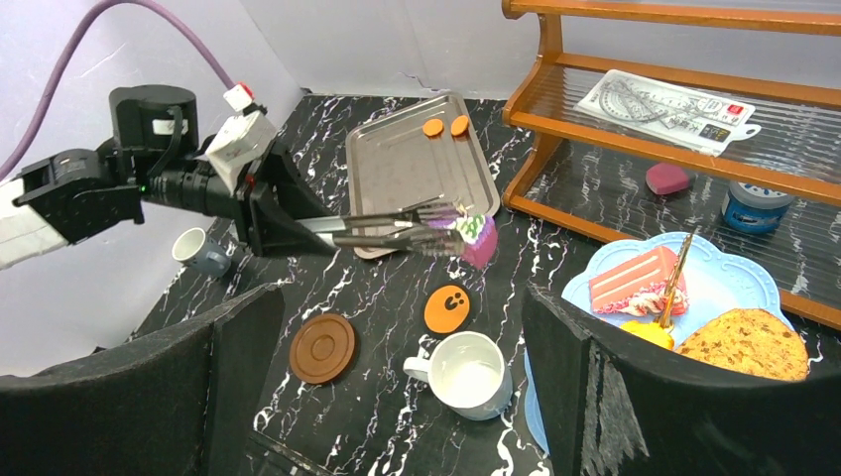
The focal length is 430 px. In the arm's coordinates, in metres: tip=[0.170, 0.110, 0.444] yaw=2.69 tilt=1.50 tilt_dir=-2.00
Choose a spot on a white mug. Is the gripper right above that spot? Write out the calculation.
White mug: at (465, 374)
Where the gripper would land: (543, 467)
Gap right in the image ≈ -0.072 m
Gap up in the image ≈ 0.104 m
Image right, in the arm's axes = (cos(yaw), sin(yaw)) = (cos(2.69), sin(2.69)) = (-0.900, 0.436)
Image up, in the arm's axes = (-sin(yaw), cos(yaw)) = (-0.436, -0.900)
Move = gap right × image right + gap up × image up = -0.072 × (-0.900, 0.436) + 0.104 × (-0.436, -0.900) = (0.019, -0.125) m
Target = tip + move = (0.170, 0.110) + (0.019, -0.125) = (0.189, -0.015) m
Length of the move = √(0.019² + (-0.125)²) = 0.126 m
Lined up (within 0.02 m)? 0.126 ≥ 0.02, so no
